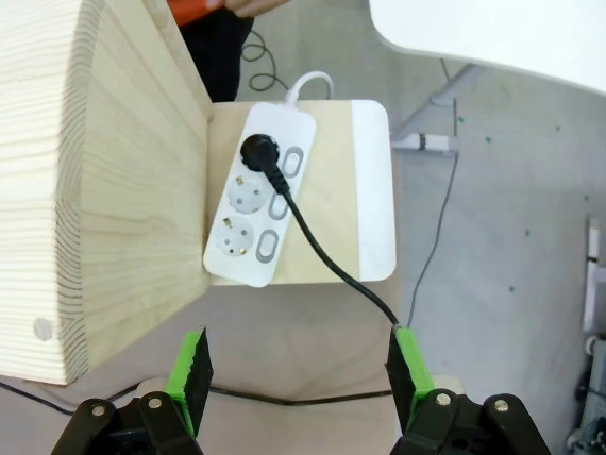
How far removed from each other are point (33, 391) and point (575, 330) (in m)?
1.96

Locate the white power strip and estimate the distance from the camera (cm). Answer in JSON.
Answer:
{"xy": [258, 191], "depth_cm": 36.6}

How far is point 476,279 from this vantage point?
4.655 feet

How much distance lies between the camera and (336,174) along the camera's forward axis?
16.24 inches

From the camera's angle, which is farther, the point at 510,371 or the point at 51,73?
the point at 510,371

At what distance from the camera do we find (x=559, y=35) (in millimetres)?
521

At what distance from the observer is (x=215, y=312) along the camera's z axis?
44.4cm

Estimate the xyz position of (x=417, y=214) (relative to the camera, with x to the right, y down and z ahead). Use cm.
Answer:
(43.4, -5.2, 142.5)

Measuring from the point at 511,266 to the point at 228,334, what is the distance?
137.2 cm

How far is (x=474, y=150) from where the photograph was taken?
4.767ft

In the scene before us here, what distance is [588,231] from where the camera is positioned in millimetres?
1469

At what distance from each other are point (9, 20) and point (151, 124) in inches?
4.25

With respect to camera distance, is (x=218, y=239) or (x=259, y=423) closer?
(x=218, y=239)

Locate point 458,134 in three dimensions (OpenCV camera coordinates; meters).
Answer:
(0.633, -0.379, 1.454)

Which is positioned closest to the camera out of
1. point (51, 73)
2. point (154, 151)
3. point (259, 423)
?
point (51, 73)

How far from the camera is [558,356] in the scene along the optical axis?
4.668 feet

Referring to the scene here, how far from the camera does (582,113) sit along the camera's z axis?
1.52 m

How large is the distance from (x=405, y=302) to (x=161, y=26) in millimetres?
1351
